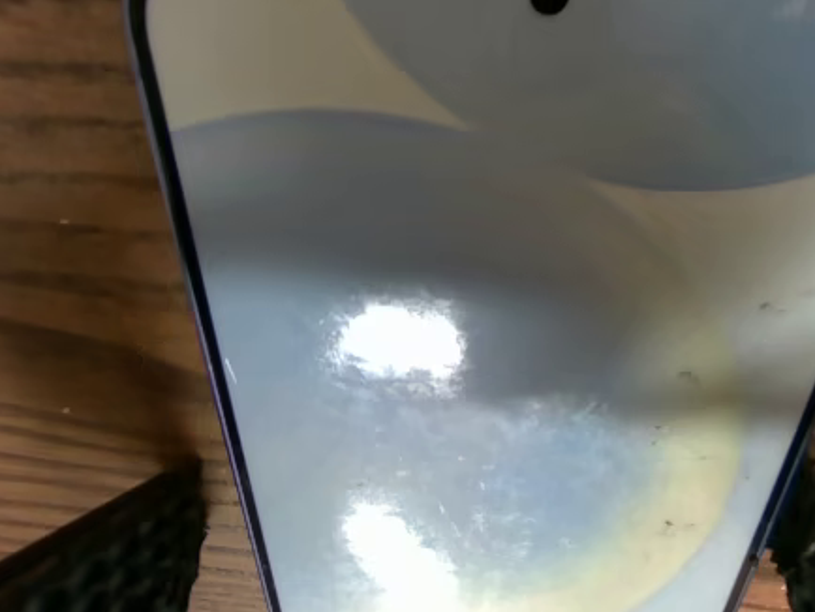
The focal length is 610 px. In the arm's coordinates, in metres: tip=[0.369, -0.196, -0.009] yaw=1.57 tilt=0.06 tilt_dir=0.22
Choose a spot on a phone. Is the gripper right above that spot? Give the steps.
Phone: pixel (538, 166)
Spot straight below the gripper: (461, 505)
Error right in the picture ≈ 0.007 m
Error up in the picture ≈ 0.058 m
Picture right, in the arm's axes = (cos(yaw), sin(yaw)) = (cos(1.57), sin(1.57)) = (0.001, 1.000)
Picture up, in the arm's axes = (-sin(yaw), cos(yaw)) = (-1.000, 0.001)
Move = error right · picture right + error up · picture up = 0.007 · (0.001, 1.000) + 0.058 · (-1.000, 0.001) = (-0.058, 0.007) m
Goal = tip + move = (0.369, -0.196) + (-0.058, 0.007) = (0.311, -0.189) m
Length of the move = √((-0.058)² + 0.007²) = 0.058 m
Lined up (within 0.02 m)? 0.058 ≥ 0.02, so no
